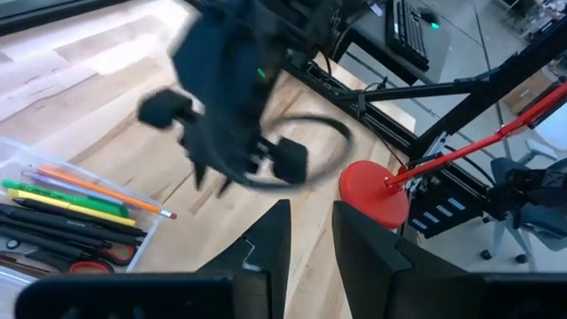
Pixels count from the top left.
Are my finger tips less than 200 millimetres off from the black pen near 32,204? No
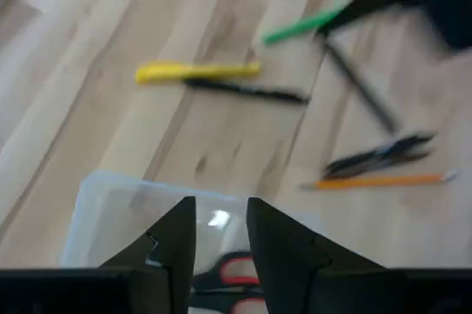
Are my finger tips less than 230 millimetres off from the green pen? No
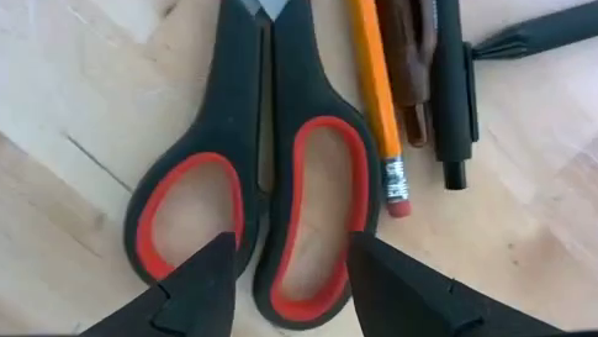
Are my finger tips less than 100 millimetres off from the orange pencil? Yes
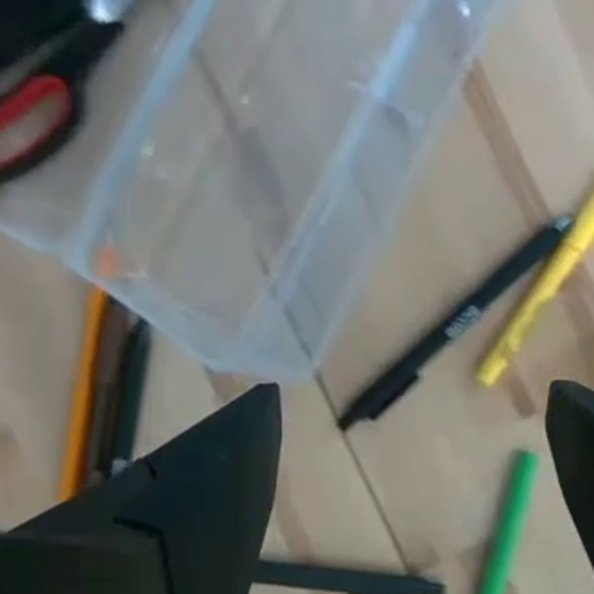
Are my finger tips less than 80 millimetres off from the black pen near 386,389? No
